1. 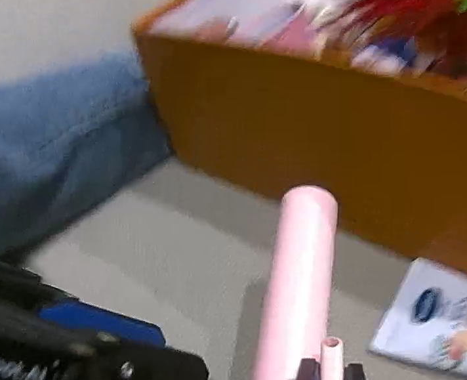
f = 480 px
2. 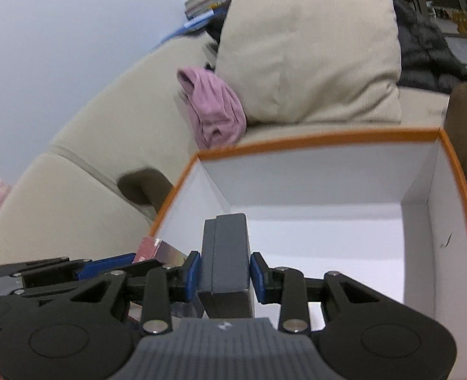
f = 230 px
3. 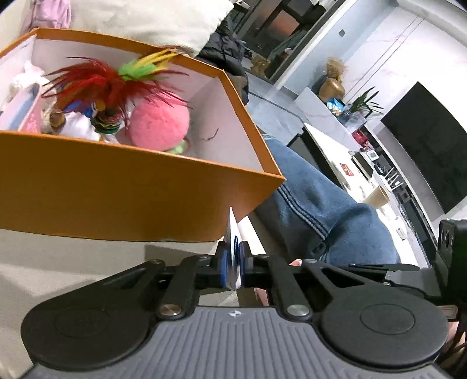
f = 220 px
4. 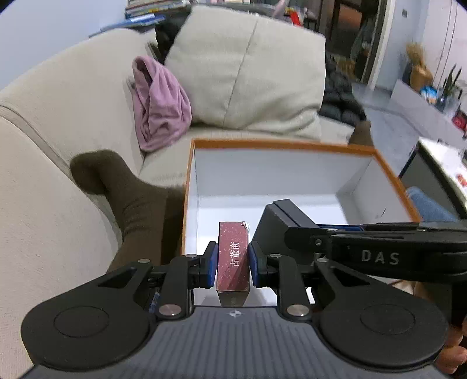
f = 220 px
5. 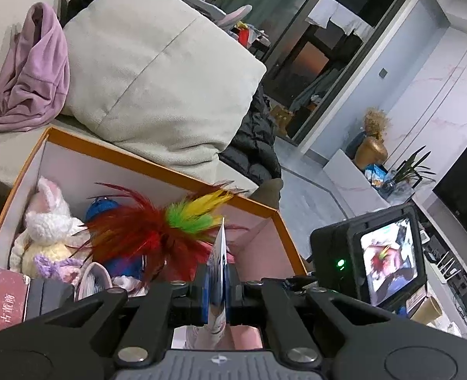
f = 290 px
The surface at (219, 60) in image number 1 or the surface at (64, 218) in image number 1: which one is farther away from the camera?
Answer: the surface at (64, 218) in image number 1
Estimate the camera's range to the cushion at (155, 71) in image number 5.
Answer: 48.7 cm
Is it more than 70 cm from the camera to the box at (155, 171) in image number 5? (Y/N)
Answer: N
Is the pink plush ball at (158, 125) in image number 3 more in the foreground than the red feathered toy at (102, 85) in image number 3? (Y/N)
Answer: N
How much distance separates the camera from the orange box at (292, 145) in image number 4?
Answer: 29.2 cm
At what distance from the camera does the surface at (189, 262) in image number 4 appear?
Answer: 9.6 cm
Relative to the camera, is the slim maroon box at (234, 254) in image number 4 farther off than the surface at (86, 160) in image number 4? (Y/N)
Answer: N
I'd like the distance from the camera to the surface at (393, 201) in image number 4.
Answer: 26.4 cm
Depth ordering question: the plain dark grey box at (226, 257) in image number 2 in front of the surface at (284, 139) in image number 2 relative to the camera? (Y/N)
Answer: Y
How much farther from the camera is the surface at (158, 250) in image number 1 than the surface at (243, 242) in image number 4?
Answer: 17.4 cm
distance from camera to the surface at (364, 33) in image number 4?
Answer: 225.3 cm
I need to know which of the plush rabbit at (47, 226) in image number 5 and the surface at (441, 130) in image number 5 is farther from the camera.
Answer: the surface at (441, 130) in image number 5
